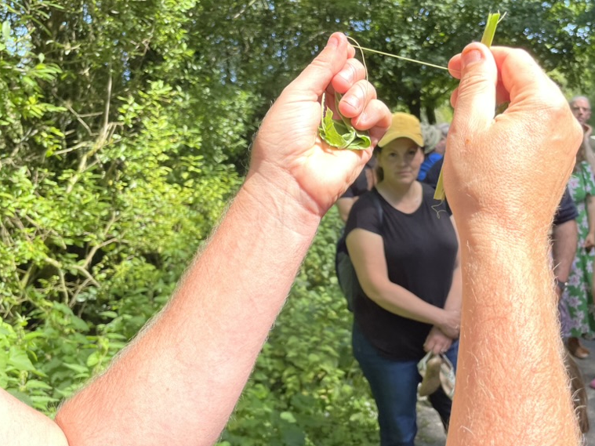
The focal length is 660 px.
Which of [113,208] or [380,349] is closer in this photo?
[380,349]

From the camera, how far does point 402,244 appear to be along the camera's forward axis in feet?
10.7

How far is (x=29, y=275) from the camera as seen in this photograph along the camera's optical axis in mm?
5052

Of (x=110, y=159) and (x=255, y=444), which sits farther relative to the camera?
(x=110, y=159)

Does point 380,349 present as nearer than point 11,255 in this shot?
Yes

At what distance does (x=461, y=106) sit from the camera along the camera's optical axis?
49.3 inches

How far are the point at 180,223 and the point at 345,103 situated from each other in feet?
13.6

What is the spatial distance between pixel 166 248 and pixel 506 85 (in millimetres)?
4204

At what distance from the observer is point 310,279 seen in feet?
21.2

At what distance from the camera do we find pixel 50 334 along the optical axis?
3848 mm

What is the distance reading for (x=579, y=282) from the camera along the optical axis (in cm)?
524

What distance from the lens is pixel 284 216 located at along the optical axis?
4.42 ft

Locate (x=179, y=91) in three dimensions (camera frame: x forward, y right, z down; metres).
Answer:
(5.61, -0.99, -1.11)

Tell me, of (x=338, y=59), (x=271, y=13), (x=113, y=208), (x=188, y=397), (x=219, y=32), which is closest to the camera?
(x=188, y=397)

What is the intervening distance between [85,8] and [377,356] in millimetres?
3628

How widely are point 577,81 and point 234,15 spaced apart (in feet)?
46.9

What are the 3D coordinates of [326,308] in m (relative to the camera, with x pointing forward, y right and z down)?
(5.32, 0.23, 0.69)

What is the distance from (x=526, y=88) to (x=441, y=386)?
93.5 inches

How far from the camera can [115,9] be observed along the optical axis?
17.3ft

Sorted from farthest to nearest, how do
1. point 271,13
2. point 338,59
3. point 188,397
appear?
point 271,13, point 338,59, point 188,397

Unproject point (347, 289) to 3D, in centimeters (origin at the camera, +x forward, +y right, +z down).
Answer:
(360, 27, 36)

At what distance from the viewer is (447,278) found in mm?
3354

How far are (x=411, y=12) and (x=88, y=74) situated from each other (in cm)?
1136
